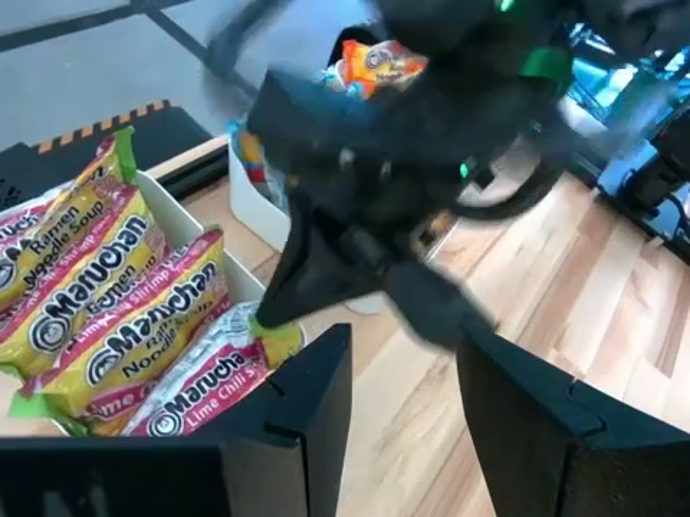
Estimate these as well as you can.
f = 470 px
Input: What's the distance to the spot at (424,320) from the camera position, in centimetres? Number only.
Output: 18.2
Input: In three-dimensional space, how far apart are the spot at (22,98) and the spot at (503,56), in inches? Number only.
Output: 70.0
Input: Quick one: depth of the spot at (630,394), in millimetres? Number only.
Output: 472
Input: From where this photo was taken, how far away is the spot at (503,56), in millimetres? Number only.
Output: 175
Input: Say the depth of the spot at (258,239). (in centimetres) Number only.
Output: 44.2
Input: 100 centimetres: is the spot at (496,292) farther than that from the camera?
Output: nope
